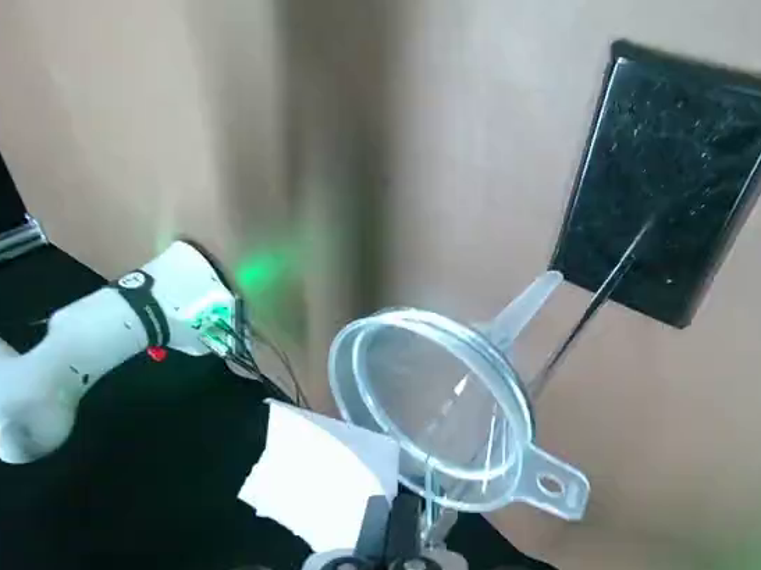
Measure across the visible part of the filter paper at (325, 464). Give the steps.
Actual size ≈ 4.0 cm
Edge pixels: (303, 538), (339, 420)
Size in pixels = √((339 − 303)² + (538 − 420)²) = 123 px
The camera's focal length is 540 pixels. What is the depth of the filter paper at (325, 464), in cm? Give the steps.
Distance = focal length × actual size / size in pixels = 540 × 4.0 / 123 = 17.6 cm
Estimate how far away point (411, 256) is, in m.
0.632
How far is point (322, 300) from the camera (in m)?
0.777
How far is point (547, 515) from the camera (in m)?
0.748
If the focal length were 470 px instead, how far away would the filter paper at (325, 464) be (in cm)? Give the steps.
Distance = focal length × actual size / size in pixels = 470 × 4.0 / 123 = 15.3 cm
